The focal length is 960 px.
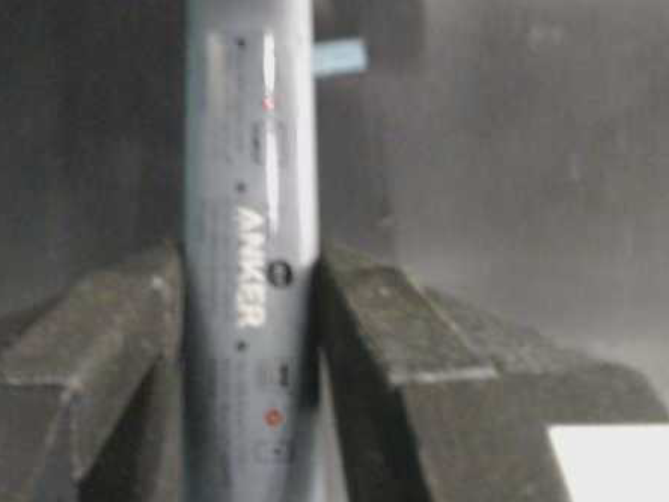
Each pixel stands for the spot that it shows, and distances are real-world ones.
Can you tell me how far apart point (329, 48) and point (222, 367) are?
0.097 meters

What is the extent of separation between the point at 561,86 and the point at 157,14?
0.095 metres

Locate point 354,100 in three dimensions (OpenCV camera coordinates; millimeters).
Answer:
(5, -35, 222)

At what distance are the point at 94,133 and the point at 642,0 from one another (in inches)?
5.14

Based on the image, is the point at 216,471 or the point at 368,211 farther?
the point at 368,211

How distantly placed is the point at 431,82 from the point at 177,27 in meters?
0.061

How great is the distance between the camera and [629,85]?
224 millimetres

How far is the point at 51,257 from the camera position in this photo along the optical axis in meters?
0.219

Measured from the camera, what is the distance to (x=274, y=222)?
0.503ft

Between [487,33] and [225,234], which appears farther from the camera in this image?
[487,33]

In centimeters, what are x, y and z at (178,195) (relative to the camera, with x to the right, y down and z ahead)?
(-3.6, -1.3, 22.0)

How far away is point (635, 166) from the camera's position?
0.739 ft

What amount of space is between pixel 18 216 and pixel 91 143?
0.024 meters

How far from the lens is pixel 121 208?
0.219 metres

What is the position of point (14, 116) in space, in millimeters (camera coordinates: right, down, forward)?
(-75, -31, 218)

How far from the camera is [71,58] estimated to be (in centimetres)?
21.9

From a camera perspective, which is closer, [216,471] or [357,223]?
[216,471]

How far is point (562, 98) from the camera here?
8.81 inches

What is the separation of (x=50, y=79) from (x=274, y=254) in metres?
0.096

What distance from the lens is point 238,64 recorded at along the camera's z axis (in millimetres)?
155

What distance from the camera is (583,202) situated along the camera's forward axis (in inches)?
8.86
